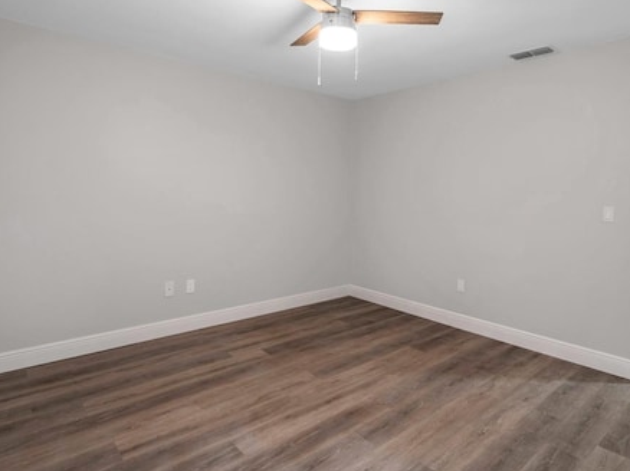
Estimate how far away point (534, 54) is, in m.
3.352
